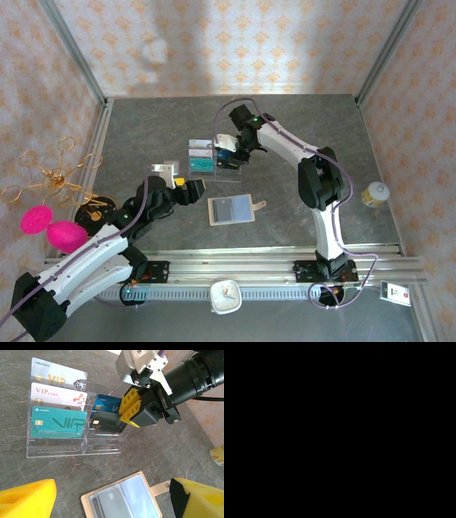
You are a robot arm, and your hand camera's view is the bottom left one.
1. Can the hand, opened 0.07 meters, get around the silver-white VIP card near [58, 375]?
yes
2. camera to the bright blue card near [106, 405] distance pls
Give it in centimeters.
27.2 centimeters
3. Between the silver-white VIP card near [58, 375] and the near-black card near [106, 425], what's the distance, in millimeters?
127 millimeters
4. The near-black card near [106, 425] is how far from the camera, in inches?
11.3 inches
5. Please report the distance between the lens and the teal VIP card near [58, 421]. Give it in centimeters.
23.1 centimeters
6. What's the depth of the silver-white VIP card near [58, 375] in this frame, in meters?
0.219 meters
